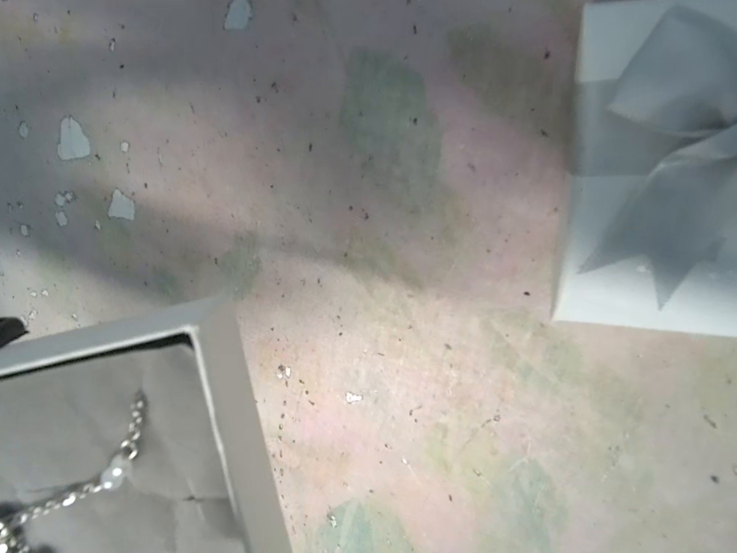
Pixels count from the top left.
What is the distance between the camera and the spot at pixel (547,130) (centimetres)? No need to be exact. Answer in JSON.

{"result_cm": 16}

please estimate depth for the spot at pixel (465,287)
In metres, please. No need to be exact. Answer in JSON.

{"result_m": 0.18}

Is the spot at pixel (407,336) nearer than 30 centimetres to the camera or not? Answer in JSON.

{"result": true}

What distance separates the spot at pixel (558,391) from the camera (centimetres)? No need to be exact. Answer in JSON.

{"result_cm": 18}

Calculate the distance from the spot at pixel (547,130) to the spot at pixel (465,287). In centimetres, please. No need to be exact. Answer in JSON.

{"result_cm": 5}

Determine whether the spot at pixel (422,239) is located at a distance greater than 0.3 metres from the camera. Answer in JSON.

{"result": false}

